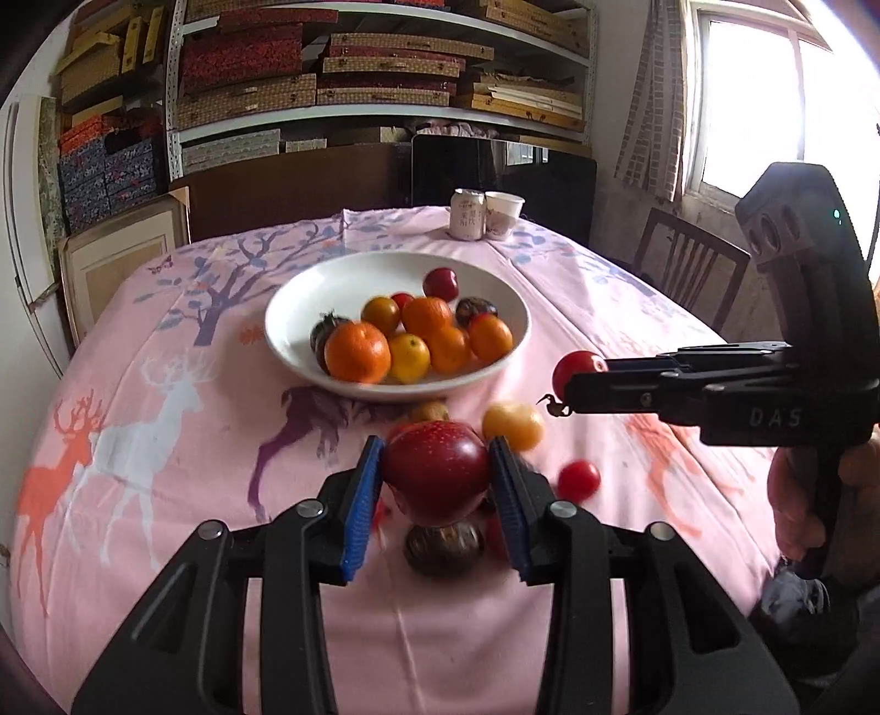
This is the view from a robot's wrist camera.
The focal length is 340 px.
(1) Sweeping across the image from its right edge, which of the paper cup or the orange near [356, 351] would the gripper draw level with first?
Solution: the paper cup
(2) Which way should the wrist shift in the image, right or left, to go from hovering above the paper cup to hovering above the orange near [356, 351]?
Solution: left
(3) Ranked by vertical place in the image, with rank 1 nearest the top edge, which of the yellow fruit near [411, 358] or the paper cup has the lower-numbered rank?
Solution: the paper cup
